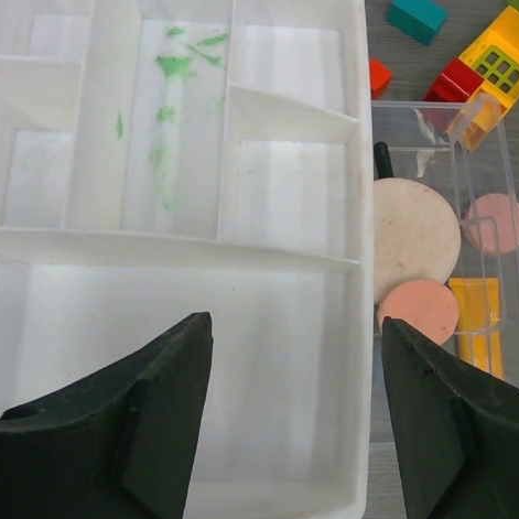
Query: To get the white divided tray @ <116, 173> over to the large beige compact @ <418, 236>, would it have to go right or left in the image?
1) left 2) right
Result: 2
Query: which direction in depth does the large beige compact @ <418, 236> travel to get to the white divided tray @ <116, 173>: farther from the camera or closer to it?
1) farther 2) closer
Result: 2
